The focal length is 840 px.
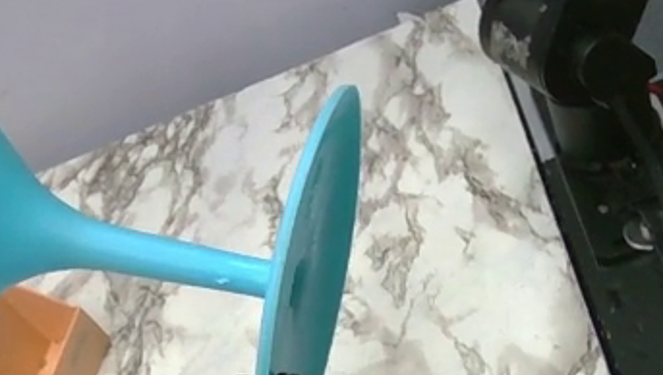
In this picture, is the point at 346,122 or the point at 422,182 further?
the point at 422,182

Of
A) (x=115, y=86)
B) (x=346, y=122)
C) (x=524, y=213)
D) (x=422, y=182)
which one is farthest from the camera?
(x=115, y=86)

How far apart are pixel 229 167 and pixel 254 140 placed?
0.035 metres

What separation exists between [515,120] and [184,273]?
52.2 cm

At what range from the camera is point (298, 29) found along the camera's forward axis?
0.861m

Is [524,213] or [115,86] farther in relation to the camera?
[115,86]

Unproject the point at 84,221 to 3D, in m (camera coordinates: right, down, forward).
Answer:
(-0.048, 0.007, 0.163)

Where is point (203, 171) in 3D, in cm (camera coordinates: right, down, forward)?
(-11.7, -1.3, 76.6)

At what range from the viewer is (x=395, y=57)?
77.2 cm

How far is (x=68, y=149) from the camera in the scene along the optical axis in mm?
931

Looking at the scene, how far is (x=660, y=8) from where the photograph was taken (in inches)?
26.38

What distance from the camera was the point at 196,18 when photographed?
0.844 metres

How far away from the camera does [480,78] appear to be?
703 millimetres

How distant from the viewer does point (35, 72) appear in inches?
34.13

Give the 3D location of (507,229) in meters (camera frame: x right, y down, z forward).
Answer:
(0.119, 0.029, 0.574)

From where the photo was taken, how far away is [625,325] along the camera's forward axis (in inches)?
19.10

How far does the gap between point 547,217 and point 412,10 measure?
35.8 centimetres

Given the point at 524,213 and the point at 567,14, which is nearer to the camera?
the point at 567,14

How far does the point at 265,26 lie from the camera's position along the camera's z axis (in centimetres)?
85.6

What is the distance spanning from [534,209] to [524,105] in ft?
0.363

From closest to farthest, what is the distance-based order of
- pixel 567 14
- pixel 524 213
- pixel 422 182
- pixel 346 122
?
pixel 346 122 → pixel 567 14 → pixel 524 213 → pixel 422 182

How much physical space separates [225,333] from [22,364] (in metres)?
0.173

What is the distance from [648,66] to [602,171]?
8.4 cm
